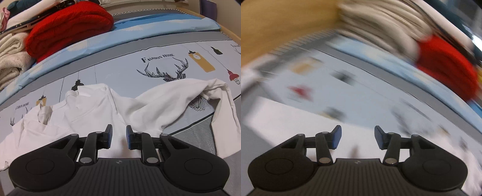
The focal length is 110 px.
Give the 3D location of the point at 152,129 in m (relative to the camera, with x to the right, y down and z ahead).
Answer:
(0.059, 0.051, 0.190)

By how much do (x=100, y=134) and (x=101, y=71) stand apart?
30.5 centimetres

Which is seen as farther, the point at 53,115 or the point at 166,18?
the point at 166,18

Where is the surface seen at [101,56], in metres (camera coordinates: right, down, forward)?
(-0.072, -0.185, 0.432)

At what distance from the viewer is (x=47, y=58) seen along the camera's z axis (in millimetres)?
530

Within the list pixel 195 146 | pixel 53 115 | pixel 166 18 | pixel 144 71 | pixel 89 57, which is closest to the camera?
pixel 195 146

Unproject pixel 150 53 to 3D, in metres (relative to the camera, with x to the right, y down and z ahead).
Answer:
(0.115, -0.175, 0.376)

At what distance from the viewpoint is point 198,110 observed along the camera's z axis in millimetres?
218

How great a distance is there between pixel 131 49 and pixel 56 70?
0.354 metres

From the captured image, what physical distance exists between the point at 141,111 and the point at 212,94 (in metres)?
0.193

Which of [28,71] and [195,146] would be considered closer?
[195,146]

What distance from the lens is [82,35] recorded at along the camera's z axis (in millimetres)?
552

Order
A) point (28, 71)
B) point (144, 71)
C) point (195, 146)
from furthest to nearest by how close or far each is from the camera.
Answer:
point (28, 71) > point (144, 71) > point (195, 146)

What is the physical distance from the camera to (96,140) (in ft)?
0.274

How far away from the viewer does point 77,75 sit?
0.387 m

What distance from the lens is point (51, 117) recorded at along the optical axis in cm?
26.2

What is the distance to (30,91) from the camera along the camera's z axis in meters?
0.419

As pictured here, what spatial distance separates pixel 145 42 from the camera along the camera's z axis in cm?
43.3

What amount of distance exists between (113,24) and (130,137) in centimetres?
69.2

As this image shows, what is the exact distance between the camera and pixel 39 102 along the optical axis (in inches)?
13.84

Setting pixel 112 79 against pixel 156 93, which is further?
pixel 112 79

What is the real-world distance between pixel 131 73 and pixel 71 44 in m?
0.480

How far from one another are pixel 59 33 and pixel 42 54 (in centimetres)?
19.6
